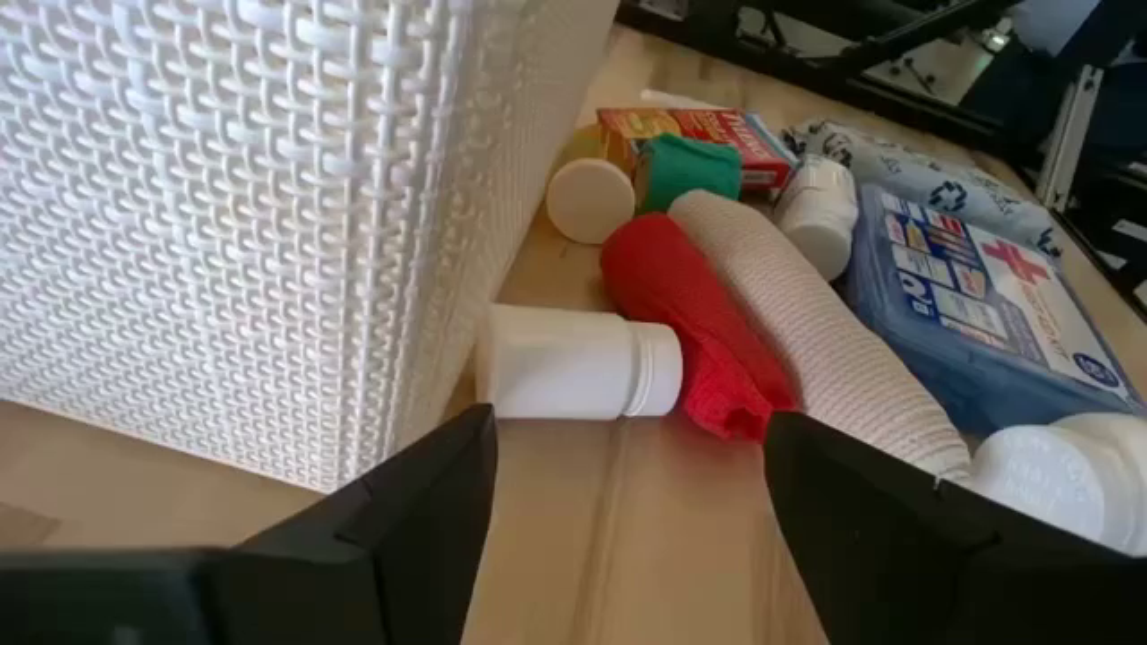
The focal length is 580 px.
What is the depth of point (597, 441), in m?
0.196
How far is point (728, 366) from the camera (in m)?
0.214
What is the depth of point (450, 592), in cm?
7.9
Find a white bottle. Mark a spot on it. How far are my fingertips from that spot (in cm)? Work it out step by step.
Where the fingertips would meet: pixel (632, 430), depth ~ 11.0 cm
White bottle: pixel (570, 364), depth ~ 20.0 cm
Forward = object depth - fingertip depth = 20.0 - 11.0 = 9.0 cm
Right of the fingertips ~ -1.3 cm
Down from the fingertips ~ -0.7 cm
Straight-line distance = sqrt(forward**2 + right**2 + down**2) = sqrt(9.0**2 + (-1.3)**2 + (-0.7)**2) = 9.1 cm
